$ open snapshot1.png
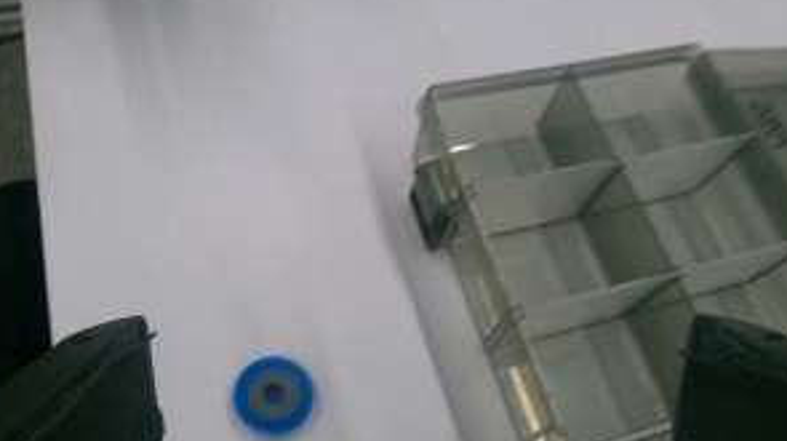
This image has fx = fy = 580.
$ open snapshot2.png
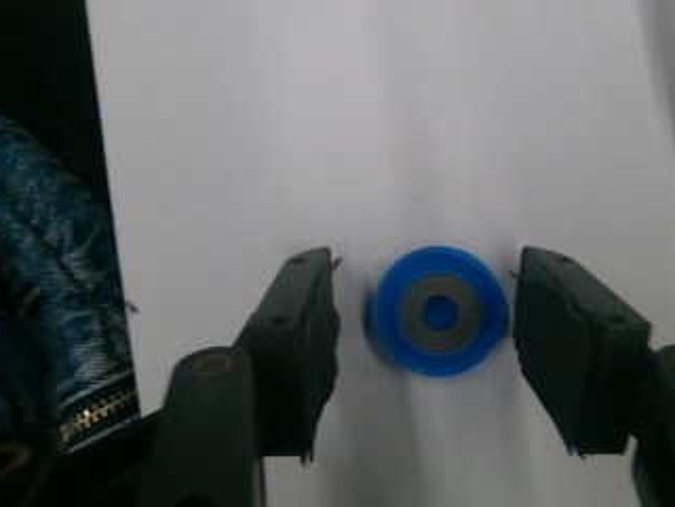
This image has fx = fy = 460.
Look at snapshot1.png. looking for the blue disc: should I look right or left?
left
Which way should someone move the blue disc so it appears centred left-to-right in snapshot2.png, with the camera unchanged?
left
